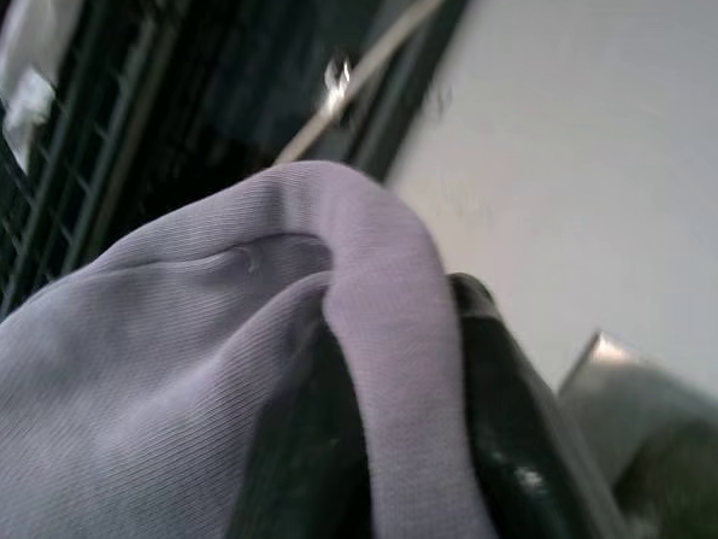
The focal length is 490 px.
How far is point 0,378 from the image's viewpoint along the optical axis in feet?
0.316

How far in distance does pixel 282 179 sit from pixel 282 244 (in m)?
0.013

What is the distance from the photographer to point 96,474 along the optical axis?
0.261 ft

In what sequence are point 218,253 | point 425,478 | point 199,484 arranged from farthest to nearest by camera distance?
point 218,253 > point 199,484 > point 425,478

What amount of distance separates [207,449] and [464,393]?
0.043 metres

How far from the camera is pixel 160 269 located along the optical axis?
0.102 m

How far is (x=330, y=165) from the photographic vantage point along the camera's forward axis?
93 millimetres

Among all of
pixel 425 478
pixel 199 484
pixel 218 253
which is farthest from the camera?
pixel 218 253

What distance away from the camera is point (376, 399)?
0.057m

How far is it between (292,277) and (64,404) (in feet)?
0.159

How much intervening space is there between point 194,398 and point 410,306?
4.1cm

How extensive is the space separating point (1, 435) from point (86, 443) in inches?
0.83

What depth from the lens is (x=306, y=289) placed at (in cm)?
8.3

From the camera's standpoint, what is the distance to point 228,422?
0.256 feet

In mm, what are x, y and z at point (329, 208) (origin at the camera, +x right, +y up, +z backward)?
(-5, 11, -90)

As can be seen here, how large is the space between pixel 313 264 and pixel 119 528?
2.18 inches

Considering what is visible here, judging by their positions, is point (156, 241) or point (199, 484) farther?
point (156, 241)

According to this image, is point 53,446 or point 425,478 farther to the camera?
point 53,446

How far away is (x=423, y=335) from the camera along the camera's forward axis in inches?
2.45

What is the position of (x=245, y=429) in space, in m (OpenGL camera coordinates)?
(-0.018, -0.025, -0.078)

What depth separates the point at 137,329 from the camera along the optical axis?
0.100 metres

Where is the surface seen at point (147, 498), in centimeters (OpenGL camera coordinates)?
(-3.3, -3.6, -7.7)

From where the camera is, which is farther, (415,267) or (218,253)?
(218,253)
